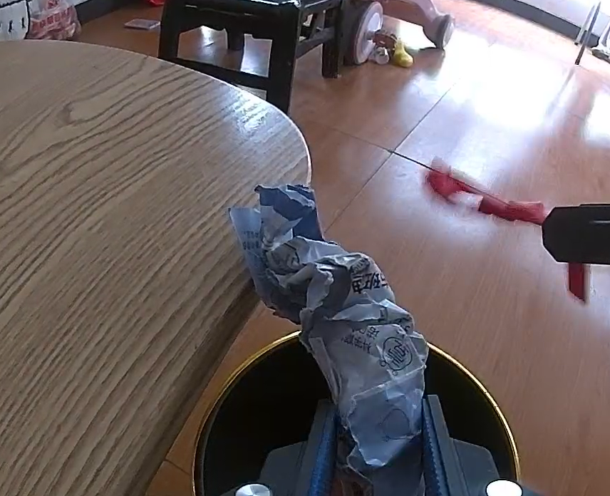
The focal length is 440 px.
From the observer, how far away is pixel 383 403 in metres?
0.106

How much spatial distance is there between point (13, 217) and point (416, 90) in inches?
50.86

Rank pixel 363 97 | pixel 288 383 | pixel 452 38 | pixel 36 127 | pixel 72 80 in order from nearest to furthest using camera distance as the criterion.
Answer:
pixel 36 127 < pixel 72 80 < pixel 288 383 < pixel 363 97 < pixel 452 38

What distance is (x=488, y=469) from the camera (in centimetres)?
7.8

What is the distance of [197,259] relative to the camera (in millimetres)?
155

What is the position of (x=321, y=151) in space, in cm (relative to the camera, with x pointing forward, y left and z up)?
(98.3, -3.4, 22.0)

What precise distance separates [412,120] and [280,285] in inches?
43.46

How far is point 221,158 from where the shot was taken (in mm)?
196

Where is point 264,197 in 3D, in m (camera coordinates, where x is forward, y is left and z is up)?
(0.146, 0.014, 0.017)

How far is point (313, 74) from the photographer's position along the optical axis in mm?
1279

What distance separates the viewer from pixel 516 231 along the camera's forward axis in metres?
0.857

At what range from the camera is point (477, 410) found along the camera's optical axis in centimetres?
32.5

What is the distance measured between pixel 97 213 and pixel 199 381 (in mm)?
86

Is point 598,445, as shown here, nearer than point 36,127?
No

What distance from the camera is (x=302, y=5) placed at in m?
0.925

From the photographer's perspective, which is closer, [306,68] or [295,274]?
[295,274]

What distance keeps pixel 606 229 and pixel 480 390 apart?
255 millimetres

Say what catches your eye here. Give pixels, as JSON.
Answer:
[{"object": "red strip", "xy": [487, 204]}]
